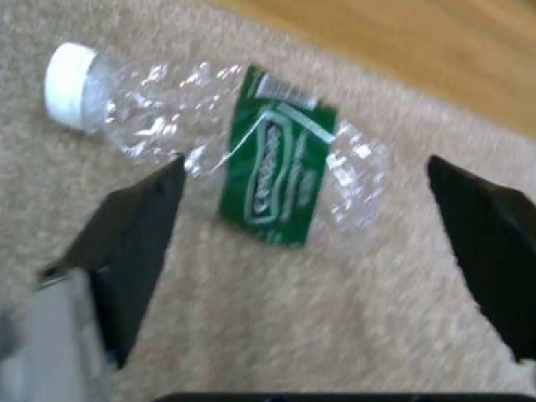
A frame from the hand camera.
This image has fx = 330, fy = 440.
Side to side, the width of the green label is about 1.8 inches.
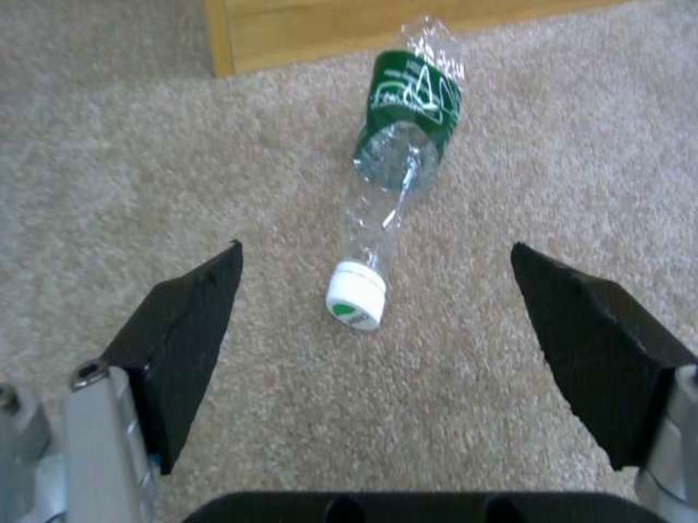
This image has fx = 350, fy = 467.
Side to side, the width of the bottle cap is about 1.2 inches.
